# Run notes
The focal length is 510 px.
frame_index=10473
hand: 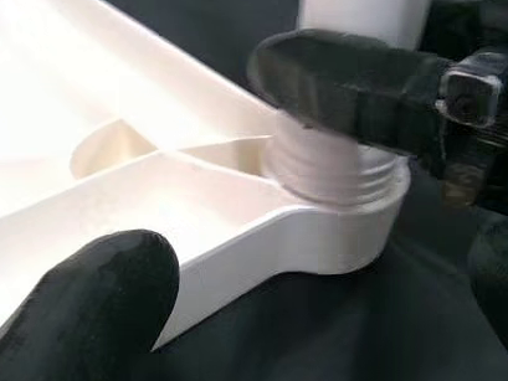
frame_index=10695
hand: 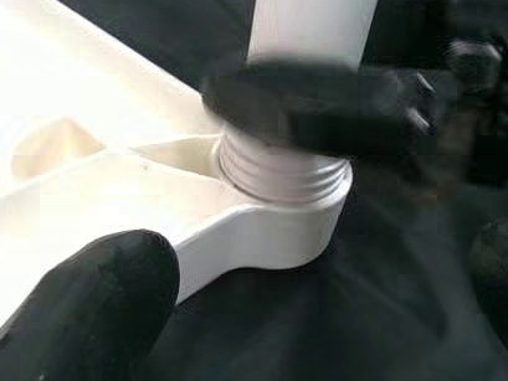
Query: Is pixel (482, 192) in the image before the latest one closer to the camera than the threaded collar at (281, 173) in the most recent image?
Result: Yes
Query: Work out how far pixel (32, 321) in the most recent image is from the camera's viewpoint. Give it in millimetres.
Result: 66
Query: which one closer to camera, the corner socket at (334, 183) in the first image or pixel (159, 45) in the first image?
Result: corner socket at (334, 183) in the first image
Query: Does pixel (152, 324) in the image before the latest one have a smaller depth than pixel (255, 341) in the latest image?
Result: Yes
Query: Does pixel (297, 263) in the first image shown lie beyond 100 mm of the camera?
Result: Yes
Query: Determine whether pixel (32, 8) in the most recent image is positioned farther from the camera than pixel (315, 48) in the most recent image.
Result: Yes
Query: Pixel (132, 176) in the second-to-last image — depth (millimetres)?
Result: 172
